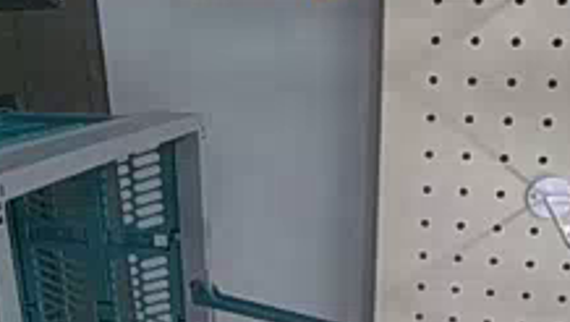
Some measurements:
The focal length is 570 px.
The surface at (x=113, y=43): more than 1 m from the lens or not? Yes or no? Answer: no
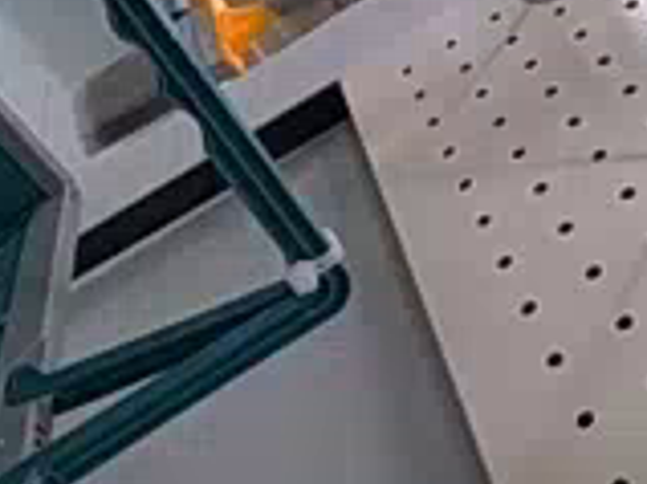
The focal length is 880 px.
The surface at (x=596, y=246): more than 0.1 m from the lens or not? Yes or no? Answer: yes
